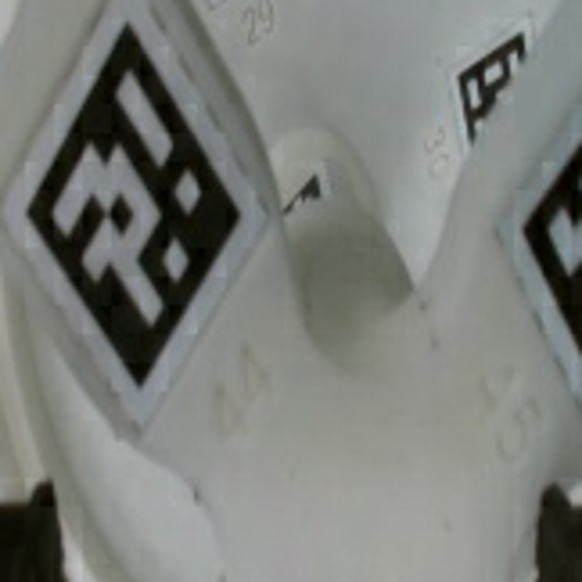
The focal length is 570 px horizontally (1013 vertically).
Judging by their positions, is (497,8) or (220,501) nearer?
(220,501)

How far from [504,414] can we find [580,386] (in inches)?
0.41

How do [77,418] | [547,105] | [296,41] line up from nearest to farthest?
[547,105] < [296,41] < [77,418]

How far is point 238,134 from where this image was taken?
0.072 m

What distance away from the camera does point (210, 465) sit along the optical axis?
0.079 m

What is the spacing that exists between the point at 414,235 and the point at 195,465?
12.3cm

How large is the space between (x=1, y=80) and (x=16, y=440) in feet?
0.460

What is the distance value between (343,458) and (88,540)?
5.95 inches

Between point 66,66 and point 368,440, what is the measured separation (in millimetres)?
45

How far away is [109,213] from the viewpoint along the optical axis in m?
0.072

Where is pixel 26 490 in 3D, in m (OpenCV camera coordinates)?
(-0.088, 0.037, 0.187)

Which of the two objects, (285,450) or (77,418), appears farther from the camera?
(77,418)

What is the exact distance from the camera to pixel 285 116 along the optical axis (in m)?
0.178

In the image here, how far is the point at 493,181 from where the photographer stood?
69 mm

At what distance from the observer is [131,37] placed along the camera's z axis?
69 mm

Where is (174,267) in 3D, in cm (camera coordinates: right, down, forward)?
(-1.5, -0.2, 7.4)

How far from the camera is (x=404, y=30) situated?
17.5cm

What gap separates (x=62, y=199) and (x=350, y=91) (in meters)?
0.123

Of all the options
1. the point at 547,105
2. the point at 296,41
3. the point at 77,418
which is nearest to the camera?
the point at 547,105

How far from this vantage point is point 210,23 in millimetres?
172

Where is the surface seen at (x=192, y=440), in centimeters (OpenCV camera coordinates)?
(-1.4, 1.2, 7.9)

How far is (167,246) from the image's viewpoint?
2.90 inches
